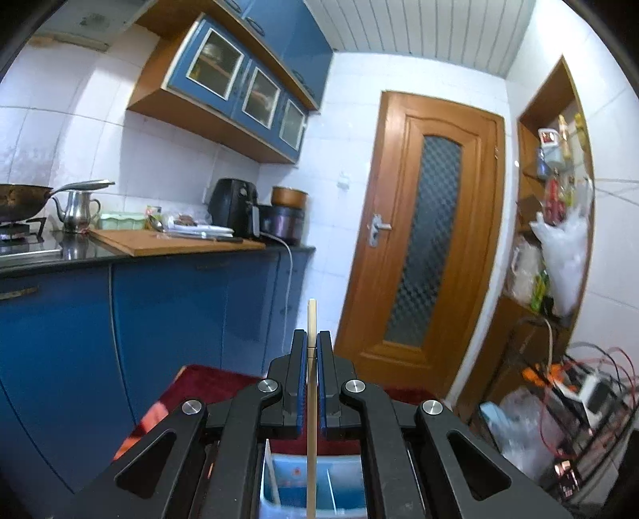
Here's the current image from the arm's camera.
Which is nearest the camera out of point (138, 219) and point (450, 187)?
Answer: Point (138, 219)
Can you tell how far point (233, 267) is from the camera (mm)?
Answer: 887 millimeters
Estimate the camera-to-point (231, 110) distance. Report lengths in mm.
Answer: 853 millimeters
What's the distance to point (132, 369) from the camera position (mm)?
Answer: 518 millimeters
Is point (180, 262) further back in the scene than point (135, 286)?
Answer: Yes
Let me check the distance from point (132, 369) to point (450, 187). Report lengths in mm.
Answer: 1663 millimeters
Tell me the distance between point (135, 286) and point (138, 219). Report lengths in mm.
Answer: 479 millimeters
